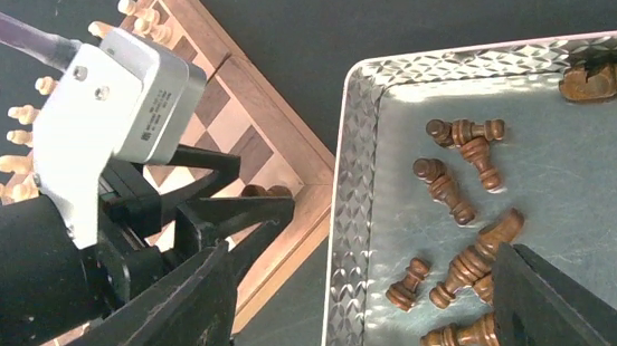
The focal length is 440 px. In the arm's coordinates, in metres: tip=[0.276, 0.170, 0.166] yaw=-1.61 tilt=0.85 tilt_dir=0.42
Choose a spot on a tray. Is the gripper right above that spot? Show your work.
Tray: at (609, 180)
Going straight down, the gripper lands at: (490, 257)
Gap right in the picture ≈ 0.058 m
Gap up in the picture ≈ 0.036 m
Picture right, in the arm's axes = (cos(yaw), sin(yaw)) = (cos(-1.61), sin(-1.61)) = (-0.039, -0.999)
Picture up, in the arm's axes = (-sin(yaw), cos(yaw)) = (0.999, -0.039)
Move = gap right × picture right + gap up × picture up = 0.058 × (-0.039, -0.999) + 0.036 × (0.999, -0.039) = (0.034, -0.059) m
Goal = tip + move = (0.276, 0.170) + (0.034, -0.059) = (0.310, 0.111) m
Distance to move = √(0.034² + (-0.059)²) = 0.068 m
Lined up (within 0.02 m)? 0.068 ≥ 0.02, so no
